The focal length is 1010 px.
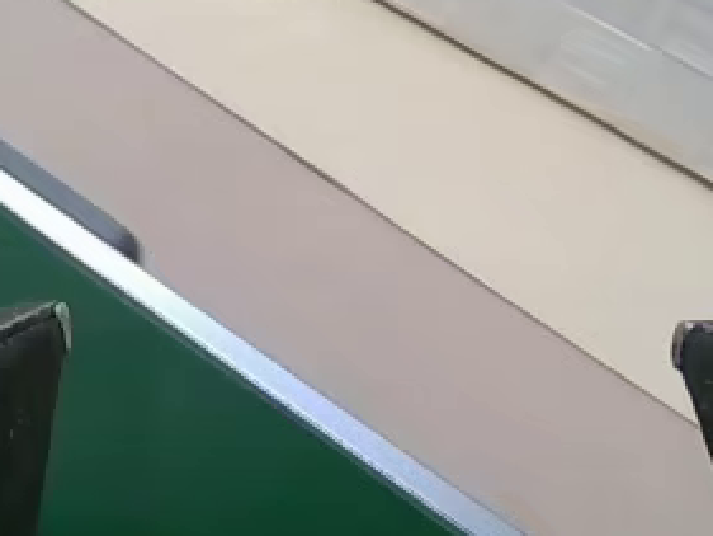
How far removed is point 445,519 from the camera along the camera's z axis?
0.146 metres

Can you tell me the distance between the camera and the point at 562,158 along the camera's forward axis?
0.311 meters

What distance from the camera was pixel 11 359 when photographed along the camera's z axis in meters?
0.082

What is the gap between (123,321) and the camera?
0.504 feet

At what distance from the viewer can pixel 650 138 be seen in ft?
0.960

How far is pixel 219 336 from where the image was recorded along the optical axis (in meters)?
0.156
